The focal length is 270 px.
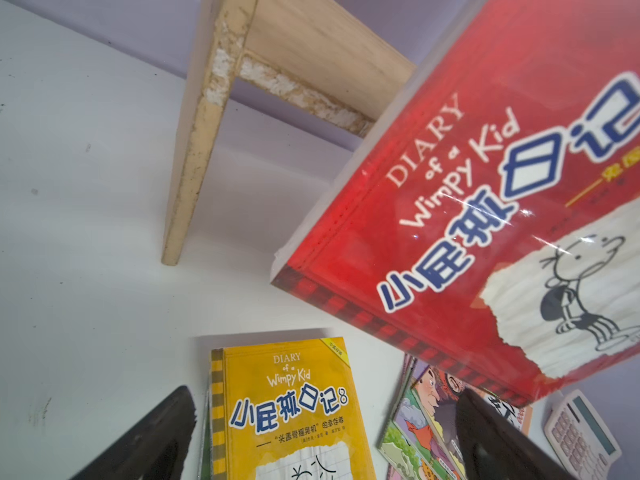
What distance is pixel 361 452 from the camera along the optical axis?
0.842 feet

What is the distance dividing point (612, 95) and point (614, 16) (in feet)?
0.065

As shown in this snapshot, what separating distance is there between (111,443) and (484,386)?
0.262m

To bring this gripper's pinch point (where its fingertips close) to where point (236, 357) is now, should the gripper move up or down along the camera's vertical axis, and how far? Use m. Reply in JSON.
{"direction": "down", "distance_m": 0.048}

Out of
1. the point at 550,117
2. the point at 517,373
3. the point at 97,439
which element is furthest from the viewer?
the point at 97,439

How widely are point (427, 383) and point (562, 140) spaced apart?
0.360 m

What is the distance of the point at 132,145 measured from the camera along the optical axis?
0.336 meters

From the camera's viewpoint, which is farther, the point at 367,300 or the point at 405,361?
the point at 405,361

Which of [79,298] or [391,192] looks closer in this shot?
[391,192]

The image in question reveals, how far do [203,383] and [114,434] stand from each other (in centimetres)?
6.6

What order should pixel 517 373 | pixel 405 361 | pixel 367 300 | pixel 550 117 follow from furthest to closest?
pixel 405 361, pixel 517 373, pixel 367 300, pixel 550 117

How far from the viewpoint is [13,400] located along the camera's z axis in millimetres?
184

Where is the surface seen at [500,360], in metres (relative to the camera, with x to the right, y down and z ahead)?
(0.102, 0.064, 0.148)

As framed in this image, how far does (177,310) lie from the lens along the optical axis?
0.871 feet

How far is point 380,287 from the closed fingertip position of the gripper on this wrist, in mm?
47

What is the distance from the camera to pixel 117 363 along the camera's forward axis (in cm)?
22.1

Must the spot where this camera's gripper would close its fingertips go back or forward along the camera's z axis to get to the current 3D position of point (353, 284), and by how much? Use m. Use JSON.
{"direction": "forward", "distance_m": 0.020}

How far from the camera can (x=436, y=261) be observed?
112mm

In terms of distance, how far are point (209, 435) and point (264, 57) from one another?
259 mm

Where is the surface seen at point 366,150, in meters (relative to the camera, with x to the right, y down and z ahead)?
(0.016, -0.029, 0.093)

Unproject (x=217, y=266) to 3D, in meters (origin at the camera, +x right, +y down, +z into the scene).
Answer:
(-0.117, 0.029, 0.311)

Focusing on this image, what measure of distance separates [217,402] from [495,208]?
23.6cm

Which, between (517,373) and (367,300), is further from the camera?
(517,373)

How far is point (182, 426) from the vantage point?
8.6cm

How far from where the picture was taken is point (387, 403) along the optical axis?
333 millimetres

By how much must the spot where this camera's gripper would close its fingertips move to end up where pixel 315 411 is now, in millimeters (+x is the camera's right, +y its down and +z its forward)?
(-6, 100, 159)

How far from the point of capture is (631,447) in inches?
20.81
